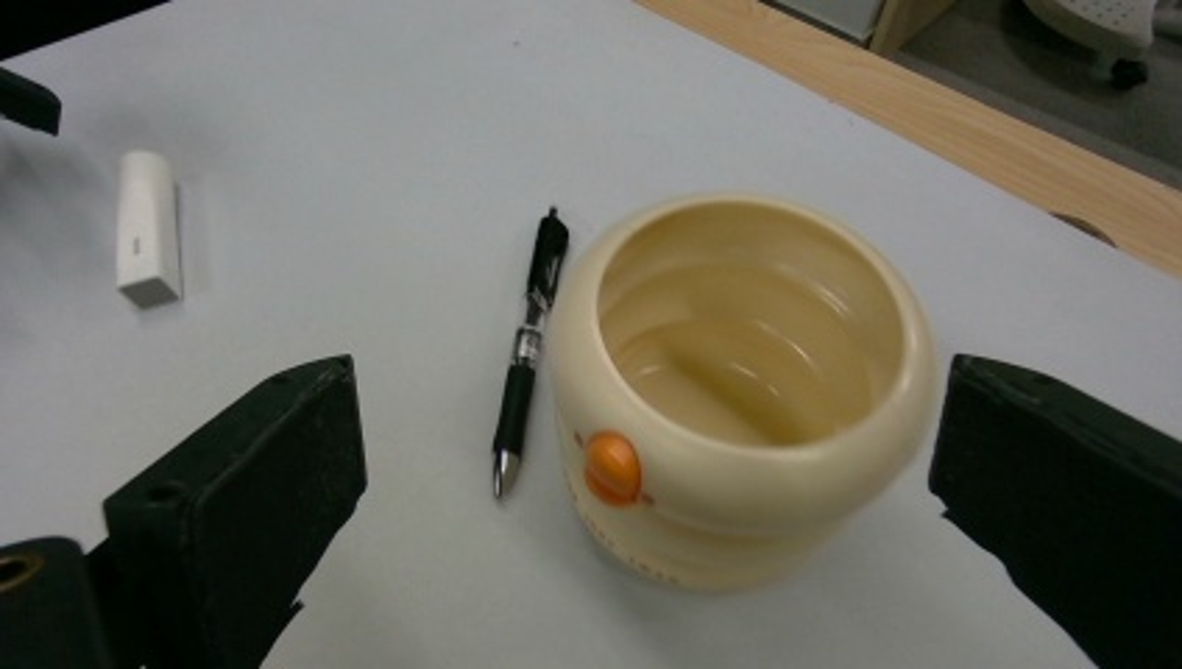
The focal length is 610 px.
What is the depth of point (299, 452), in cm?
7.4
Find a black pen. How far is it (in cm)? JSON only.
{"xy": [553, 229], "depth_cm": 29.2}
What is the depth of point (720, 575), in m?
0.186
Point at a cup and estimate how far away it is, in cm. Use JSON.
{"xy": [740, 355], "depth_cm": 23.1}
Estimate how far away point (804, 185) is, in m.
0.321
